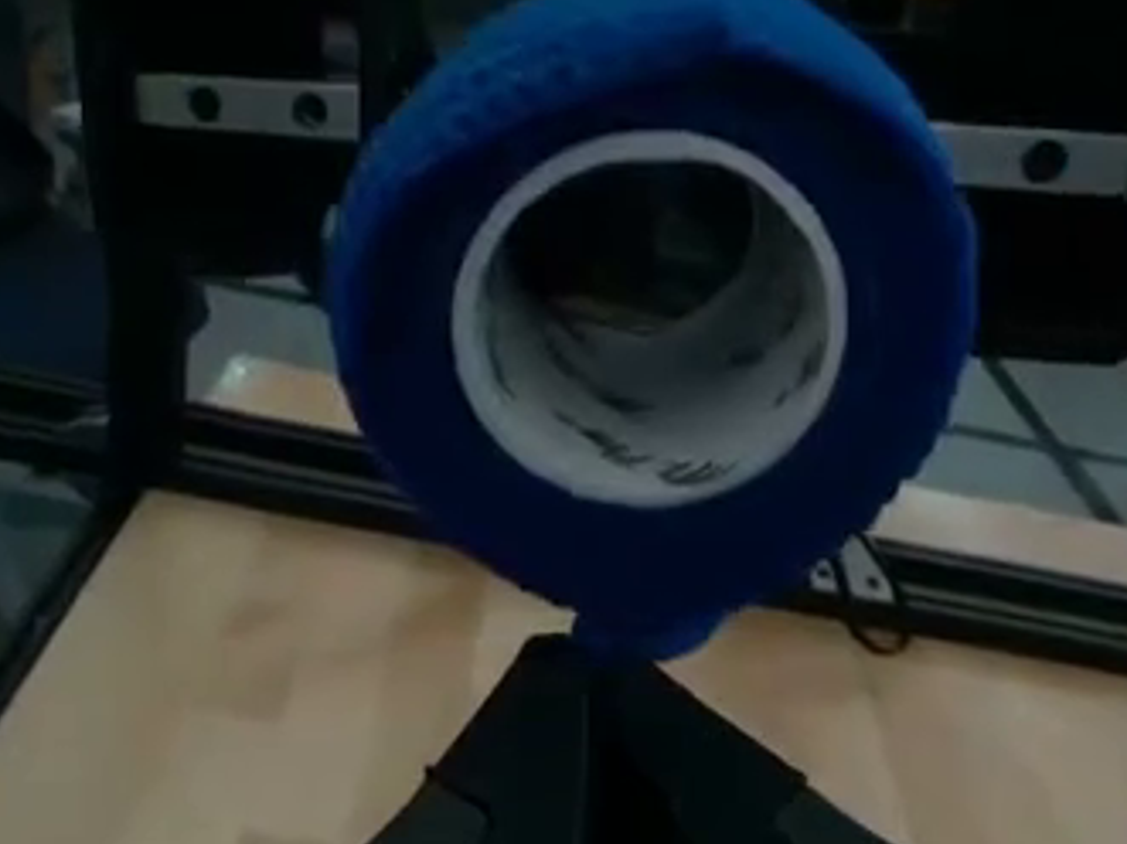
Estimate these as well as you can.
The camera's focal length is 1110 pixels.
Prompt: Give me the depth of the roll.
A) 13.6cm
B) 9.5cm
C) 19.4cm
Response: B

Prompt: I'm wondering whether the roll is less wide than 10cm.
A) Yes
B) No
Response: A

